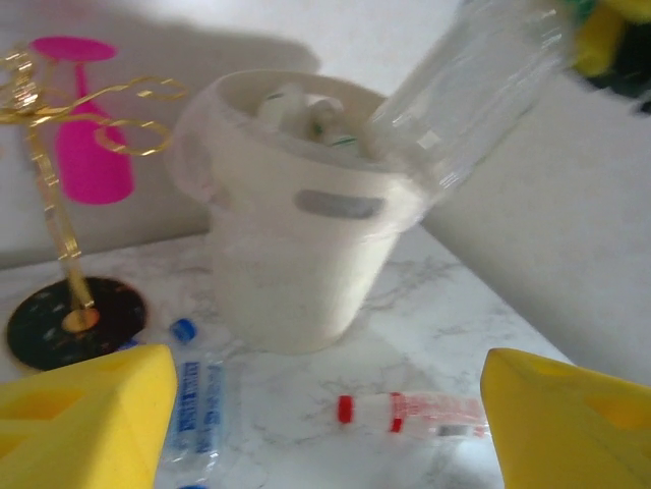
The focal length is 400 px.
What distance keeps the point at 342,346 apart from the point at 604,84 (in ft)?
1.438

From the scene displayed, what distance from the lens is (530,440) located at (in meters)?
0.074

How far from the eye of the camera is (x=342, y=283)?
0.465 metres

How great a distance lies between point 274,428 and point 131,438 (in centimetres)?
42.2

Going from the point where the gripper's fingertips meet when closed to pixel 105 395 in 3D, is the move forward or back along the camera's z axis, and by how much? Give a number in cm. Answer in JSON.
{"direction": "back", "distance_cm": 2.7}

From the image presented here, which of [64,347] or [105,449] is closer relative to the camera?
[105,449]

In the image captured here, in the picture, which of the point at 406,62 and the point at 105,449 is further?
the point at 406,62

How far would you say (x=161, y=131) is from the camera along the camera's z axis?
561 millimetres

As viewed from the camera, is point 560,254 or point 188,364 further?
point 560,254

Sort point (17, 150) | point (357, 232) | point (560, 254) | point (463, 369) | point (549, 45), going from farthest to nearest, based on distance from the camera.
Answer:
point (560, 254) → point (463, 369) → point (17, 150) → point (357, 232) → point (549, 45)

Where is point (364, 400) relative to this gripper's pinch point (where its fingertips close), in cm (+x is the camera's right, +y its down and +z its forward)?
(4.8, 16.0, 38.2)

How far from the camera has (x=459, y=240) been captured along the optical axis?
87.3 centimetres

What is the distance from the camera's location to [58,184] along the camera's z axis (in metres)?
0.511

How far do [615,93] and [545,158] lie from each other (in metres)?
0.506

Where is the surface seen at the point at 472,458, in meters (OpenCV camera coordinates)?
(0.182, 0.265, 0.484)

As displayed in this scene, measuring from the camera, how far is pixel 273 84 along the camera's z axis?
0.519 m

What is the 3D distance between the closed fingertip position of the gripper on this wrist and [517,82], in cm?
20.2

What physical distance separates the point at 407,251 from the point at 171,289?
444mm

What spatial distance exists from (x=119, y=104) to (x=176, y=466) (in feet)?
1.413

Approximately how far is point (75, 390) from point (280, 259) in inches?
13.60

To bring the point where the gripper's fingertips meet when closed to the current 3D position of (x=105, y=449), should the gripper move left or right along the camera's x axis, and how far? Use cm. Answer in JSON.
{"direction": "left", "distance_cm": 3.9}

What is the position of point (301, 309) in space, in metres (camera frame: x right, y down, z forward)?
(-0.027, 0.079, 0.479)

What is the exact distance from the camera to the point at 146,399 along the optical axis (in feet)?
0.270

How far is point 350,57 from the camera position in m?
0.661

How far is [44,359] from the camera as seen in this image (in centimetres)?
43.8

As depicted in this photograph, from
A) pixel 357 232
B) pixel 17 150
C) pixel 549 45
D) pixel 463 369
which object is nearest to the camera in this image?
pixel 549 45

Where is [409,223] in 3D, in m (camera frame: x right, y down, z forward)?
(0.095, -0.021, 0.443)
